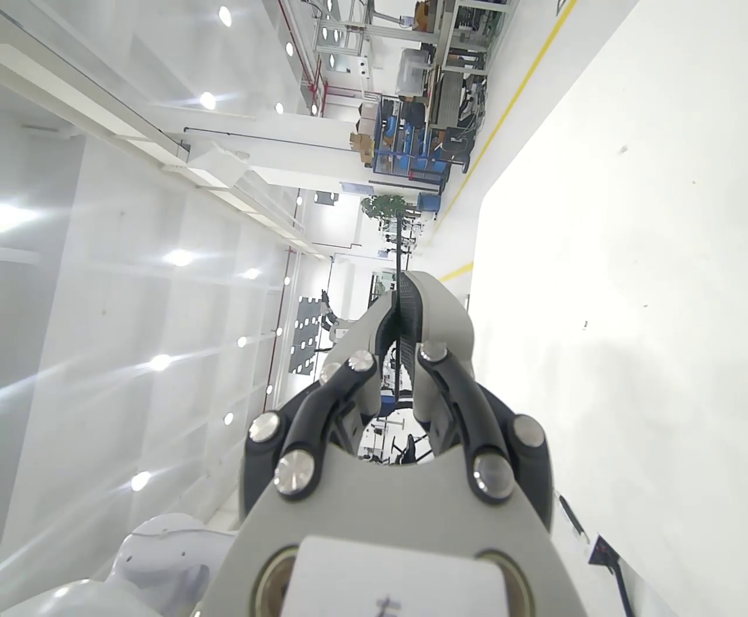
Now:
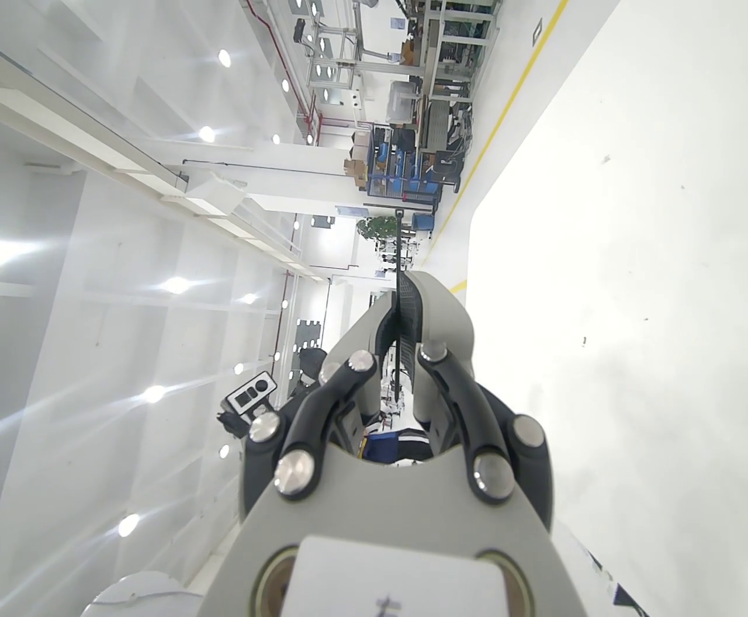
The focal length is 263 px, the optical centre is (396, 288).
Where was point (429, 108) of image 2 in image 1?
[442, 80]
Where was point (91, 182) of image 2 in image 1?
[91, 148]
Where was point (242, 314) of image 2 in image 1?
[244, 289]
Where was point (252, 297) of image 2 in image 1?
[254, 272]
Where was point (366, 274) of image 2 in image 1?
[369, 254]
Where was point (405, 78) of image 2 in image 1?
[417, 46]
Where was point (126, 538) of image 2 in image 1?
[138, 492]
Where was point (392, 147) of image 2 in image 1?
[401, 121]
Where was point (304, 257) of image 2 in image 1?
[306, 234]
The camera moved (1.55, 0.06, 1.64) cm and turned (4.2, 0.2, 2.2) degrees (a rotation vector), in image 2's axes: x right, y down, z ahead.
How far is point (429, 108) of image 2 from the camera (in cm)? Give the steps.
In image 1: (442, 80)
Lens distortion: small
With the camera's turn undone = (442, 80) rotated by (-4.2, -0.2, -2.2) degrees = (431, 108)
Parallax in x = 431 - 429 = 2 px, too small to triangulate
Estimated depth: about 380.4 cm
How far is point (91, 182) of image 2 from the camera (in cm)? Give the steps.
In image 1: (91, 148)
Lens distortion: small
With the camera's turn undone = (91, 148) rotated by (-4.2, -0.2, -2.2) degrees = (95, 183)
Parallax in x = 95 - 91 = 4 px, too small to triangulate
Estimated depth: about 341.6 cm
